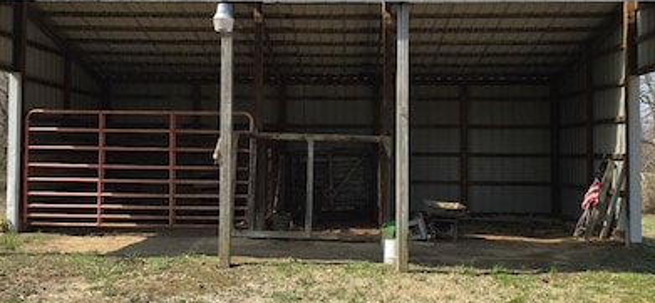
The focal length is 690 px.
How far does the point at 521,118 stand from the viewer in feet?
52.2

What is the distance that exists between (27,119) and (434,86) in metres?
8.84

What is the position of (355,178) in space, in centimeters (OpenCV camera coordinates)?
(60, 57, 1469)

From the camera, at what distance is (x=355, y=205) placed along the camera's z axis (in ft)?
48.6

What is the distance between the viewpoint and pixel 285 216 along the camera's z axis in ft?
39.8

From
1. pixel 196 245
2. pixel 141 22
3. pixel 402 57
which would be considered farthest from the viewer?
pixel 141 22

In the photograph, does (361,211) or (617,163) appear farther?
(361,211)

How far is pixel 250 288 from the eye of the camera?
7.13 m

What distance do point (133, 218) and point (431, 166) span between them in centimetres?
744

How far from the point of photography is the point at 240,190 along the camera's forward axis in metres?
12.2

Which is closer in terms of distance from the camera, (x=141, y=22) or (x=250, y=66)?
(x=141, y=22)

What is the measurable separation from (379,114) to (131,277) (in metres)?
9.02

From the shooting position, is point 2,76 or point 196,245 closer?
point 196,245

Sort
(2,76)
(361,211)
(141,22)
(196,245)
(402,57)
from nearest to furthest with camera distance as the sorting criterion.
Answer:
1. (402,57)
2. (196,245)
3. (141,22)
4. (361,211)
5. (2,76)

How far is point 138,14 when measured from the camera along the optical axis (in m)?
12.2

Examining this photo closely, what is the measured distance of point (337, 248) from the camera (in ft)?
33.1

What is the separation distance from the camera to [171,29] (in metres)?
12.8

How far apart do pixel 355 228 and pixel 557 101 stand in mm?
5799

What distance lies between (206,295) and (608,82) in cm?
851

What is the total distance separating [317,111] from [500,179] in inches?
177

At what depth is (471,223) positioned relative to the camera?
1436 cm

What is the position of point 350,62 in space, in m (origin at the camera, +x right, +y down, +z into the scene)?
(0.50, -1.90, 14.70)

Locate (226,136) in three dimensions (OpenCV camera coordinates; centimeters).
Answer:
(-120, -18, 819)
